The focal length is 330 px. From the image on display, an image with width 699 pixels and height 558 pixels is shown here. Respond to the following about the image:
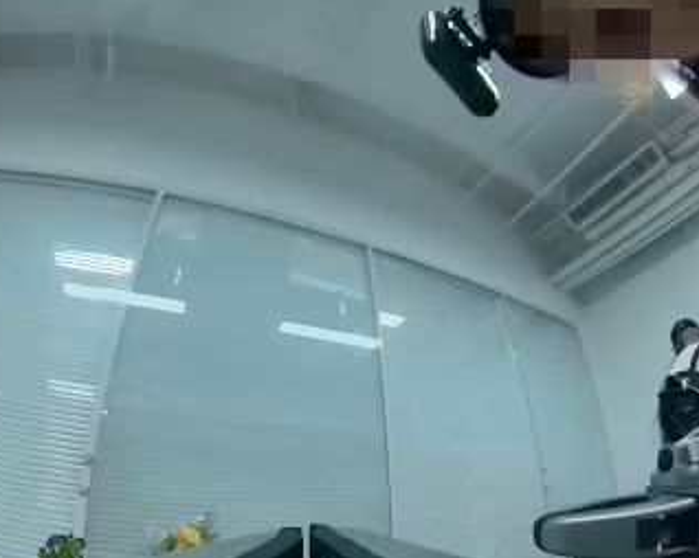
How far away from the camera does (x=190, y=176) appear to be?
1.525 metres

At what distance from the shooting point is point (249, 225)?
5.013ft

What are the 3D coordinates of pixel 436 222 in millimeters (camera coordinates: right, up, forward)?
(585, 386, 2305)

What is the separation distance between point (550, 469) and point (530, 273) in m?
1.563

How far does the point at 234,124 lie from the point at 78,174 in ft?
3.212

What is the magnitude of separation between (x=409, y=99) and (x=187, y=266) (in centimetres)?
178.7

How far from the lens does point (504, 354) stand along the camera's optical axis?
192.2 centimetres

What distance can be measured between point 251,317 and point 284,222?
576mm

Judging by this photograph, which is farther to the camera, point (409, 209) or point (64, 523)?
point (409, 209)

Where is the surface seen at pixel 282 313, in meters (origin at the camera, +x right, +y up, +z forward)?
(-0.271, -0.134, 1.332)

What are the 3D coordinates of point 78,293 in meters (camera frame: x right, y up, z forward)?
(-0.963, -0.004, 0.963)

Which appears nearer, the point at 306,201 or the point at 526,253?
the point at 306,201

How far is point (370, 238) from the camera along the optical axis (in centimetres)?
186.0

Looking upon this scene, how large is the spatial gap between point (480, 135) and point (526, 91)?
436 millimetres

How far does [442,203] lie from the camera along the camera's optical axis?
251.6 centimetres

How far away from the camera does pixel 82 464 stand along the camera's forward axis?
26.30 inches

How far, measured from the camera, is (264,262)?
4.730 feet

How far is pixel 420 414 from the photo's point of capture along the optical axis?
137.1cm

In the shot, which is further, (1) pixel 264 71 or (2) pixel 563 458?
(1) pixel 264 71

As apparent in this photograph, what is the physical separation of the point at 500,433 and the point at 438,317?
2.271 ft

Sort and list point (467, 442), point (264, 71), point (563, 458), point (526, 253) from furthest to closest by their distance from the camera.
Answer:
point (526, 253), point (264, 71), point (563, 458), point (467, 442)

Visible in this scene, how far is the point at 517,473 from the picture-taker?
145.8cm

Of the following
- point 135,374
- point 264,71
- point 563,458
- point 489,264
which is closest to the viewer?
point 135,374
